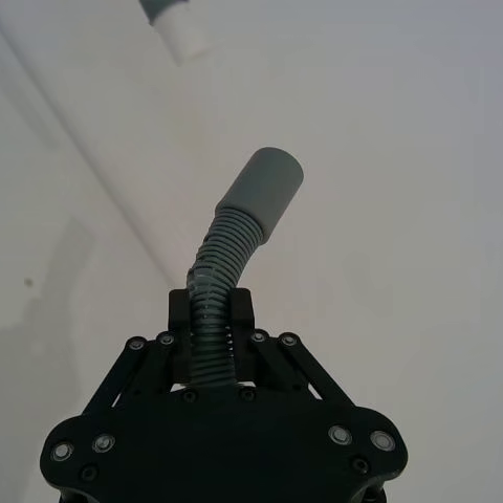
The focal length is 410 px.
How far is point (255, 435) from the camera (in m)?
0.102
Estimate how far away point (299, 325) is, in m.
0.419
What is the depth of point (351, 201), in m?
0.370
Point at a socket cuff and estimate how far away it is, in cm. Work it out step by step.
Position in the image: (268, 191)
Edges: (239, 175), (286, 208)
Size in pixels = √((286 − 239)² + (208 − 175)²) = 57 px
Actual size ≈ 2.6 cm
Depth = focal length × actual size ÷ size in pixels = 410 × 2.6 ÷ 57 = 18.7 cm
